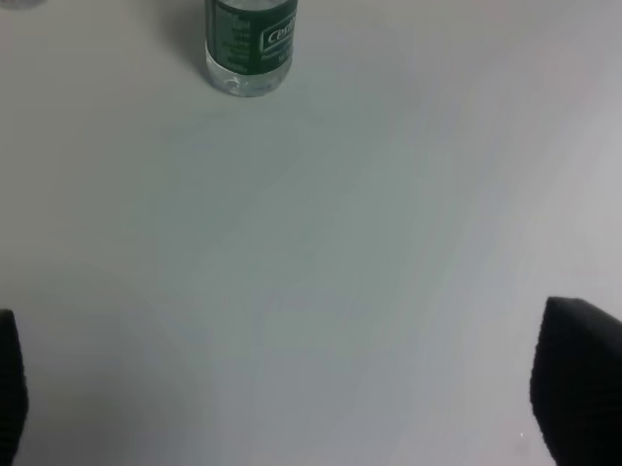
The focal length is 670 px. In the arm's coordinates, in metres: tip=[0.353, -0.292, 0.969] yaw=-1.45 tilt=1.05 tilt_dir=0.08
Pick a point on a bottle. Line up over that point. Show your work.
Bottle: at (251, 21)
Spot straight below the gripper: below the picture
Error right in the picture ≈ 0.000 m
Error up in the picture ≈ 0.280 m
Picture right, in the arm's axes = (cos(yaw), sin(yaw)) = (cos(-1.45), sin(-1.45)) = (0.121, -0.993)
Picture up, in the arm's axes = (-sin(yaw), cos(yaw)) = (0.993, 0.121)
Move = error right * picture right + error up * picture up = 0.000 * (0.121, -0.993) + 0.280 * (0.993, 0.121) = (0.278, 0.034) m
Goal = tip + move = (0.353, -0.292) + (0.278, 0.034) = (0.631, -0.258) m
Distance to move = sqrt(0.278^2 + 0.034^2) = 0.280 m
Lined up to begin with (within 0.02 m)? 0.280 >= 0.02, so no
